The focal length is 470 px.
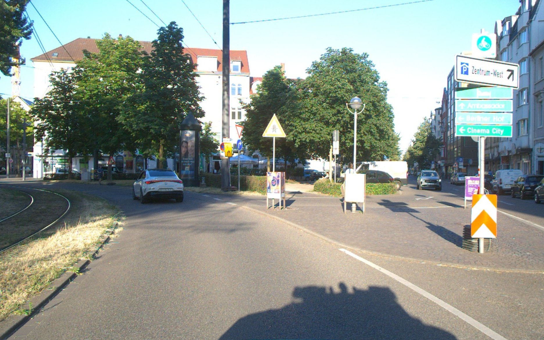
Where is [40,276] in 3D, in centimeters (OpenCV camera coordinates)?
(-338, 148, 687)

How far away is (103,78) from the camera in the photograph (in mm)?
42538

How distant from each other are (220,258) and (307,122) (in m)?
24.2

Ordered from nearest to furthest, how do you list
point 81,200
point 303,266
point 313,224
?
point 303,266, point 313,224, point 81,200

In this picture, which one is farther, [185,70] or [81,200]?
[185,70]

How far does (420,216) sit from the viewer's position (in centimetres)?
1544

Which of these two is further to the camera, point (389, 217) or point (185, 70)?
point (185, 70)

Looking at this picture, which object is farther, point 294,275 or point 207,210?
point 207,210

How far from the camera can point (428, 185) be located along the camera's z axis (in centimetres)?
4230

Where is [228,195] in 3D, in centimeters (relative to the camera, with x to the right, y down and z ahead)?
(-239, 131, 2569)

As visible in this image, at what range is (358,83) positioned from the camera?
32303mm

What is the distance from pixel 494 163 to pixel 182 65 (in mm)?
41315

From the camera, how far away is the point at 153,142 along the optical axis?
4540 centimetres

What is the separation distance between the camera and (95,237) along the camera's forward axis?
33.6 feet

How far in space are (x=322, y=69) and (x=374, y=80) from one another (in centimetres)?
870

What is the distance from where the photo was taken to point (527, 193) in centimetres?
2858

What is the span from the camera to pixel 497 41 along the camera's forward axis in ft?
27.7

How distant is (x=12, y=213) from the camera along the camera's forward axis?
16.8 meters

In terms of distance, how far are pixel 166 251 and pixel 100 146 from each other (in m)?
39.7

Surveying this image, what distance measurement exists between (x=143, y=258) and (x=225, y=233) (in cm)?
319

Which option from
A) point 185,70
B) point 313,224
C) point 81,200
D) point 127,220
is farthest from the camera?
point 185,70

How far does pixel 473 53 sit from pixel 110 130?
1640 inches

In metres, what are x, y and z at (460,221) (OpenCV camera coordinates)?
(5.91, 1.55, 14.64)
